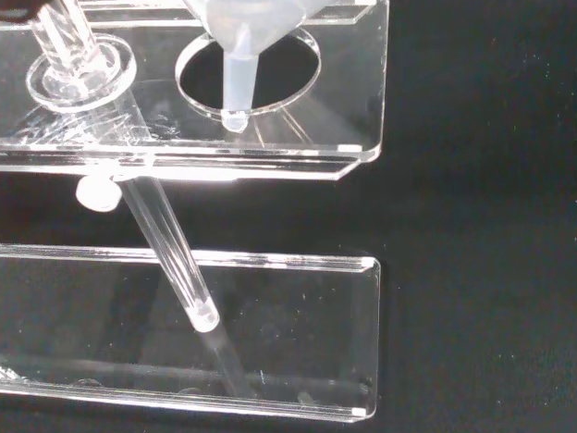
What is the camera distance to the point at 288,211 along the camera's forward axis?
1.245 feet

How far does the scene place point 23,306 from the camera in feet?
1.162

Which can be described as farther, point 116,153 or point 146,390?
point 146,390

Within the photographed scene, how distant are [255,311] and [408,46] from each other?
272mm

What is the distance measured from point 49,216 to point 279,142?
29.7 centimetres

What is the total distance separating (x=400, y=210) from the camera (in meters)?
0.369

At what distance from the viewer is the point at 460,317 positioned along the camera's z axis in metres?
0.317

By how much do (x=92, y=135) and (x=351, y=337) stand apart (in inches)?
7.79

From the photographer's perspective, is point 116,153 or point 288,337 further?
point 288,337

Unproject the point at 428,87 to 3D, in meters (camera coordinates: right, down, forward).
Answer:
(0.109, -0.101, 0.441)

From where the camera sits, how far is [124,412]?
1.002ft

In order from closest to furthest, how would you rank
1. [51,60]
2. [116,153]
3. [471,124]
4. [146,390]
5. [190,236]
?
[116,153] < [51,60] < [146,390] < [190,236] < [471,124]

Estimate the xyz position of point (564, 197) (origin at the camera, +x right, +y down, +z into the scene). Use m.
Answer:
(0.176, -0.012, 0.361)

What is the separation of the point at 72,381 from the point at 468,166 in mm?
282

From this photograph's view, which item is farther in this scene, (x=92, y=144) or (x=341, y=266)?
(x=341, y=266)

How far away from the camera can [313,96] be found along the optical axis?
0.535 feet

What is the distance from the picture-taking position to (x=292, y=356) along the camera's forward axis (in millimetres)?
312

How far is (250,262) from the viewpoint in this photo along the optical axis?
1.163 ft

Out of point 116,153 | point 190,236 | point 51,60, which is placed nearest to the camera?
point 116,153

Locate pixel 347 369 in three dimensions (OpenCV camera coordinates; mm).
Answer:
(32, 83, 305)

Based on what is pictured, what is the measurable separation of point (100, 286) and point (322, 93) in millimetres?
245

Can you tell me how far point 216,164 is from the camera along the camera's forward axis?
0.158 meters

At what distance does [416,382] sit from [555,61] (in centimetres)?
29.1
